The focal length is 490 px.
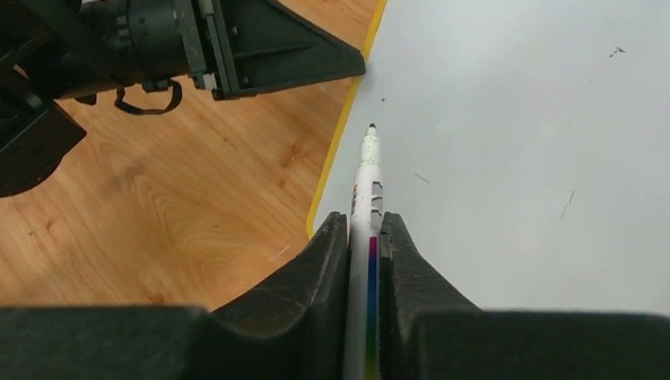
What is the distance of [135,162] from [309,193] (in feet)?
0.559

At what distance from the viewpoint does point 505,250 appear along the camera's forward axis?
300 mm

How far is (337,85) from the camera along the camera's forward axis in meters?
0.494

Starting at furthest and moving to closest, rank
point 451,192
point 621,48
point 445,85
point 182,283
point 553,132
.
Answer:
1. point 182,283
2. point 451,192
3. point 445,85
4. point 553,132
5. point 621,48

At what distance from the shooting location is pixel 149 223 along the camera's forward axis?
449mm

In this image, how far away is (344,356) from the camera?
106 millimetres

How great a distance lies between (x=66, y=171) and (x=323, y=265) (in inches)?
17.89

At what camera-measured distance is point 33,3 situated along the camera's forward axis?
0.847 feet

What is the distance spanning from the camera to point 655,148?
23.4 centimetres

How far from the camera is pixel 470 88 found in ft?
0.909

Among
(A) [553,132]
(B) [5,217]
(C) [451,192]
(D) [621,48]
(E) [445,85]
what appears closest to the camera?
(D) [621,48]

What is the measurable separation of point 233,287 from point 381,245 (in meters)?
0.319

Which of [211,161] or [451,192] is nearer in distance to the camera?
[451,192]

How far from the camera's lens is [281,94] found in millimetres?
495

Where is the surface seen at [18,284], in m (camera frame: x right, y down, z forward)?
(-0.261, 0.078, 0.437)

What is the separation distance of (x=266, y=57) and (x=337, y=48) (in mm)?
44

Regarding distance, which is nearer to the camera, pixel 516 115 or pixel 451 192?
pixel 516 115

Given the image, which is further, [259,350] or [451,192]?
[451,192]

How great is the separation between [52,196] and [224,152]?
0.158 metres

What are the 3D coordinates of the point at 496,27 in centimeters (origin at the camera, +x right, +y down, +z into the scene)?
(9.0, -9.0, 25.7)

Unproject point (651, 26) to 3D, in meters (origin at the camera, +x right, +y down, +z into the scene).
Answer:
(0.155, -0.080, 0.217)

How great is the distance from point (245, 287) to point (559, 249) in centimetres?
25.0

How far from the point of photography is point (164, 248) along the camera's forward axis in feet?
1.435
